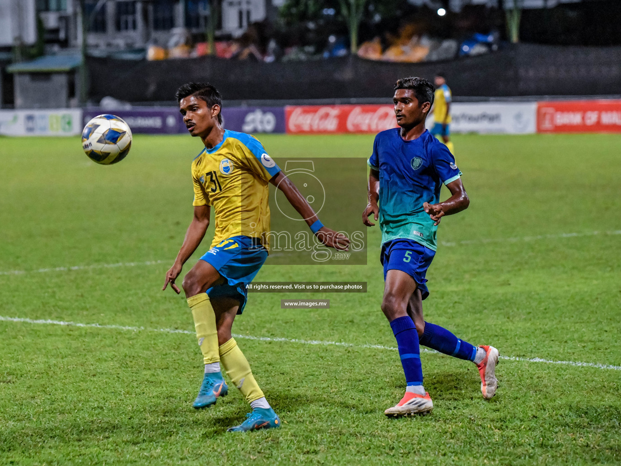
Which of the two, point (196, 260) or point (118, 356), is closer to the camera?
point (118, 356)

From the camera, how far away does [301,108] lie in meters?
62.0

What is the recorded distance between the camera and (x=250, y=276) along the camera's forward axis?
8.74 meters

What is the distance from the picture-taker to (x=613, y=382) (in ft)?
31.2

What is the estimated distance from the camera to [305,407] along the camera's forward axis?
28.8 ft

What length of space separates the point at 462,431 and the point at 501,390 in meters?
1.37

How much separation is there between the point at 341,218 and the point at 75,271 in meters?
7.22

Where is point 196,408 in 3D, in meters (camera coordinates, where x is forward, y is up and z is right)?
(8.80, -0.97, -0.63)

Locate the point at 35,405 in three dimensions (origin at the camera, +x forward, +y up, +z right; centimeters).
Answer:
(892, -96, -154)

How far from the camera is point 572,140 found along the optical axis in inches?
1932

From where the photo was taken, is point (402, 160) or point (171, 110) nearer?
point (402, 160)

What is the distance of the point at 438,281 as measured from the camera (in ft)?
51.3

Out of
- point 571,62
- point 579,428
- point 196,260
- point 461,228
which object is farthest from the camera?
point 571,62

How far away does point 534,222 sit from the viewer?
22.4 meters

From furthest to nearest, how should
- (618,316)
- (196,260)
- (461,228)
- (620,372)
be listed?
(461,228)
(196,260)
(618,316)
(620,372)

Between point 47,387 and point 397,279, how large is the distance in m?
2.36

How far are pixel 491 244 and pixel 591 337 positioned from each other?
796cm

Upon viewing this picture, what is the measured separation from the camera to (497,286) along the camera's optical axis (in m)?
15.0

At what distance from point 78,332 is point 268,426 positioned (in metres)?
4.40

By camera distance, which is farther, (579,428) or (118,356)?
(118,356)

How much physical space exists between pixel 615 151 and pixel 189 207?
58.5 feet

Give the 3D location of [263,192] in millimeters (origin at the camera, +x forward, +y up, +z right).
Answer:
(8921, 227, -262)

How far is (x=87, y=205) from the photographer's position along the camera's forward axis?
2742cm
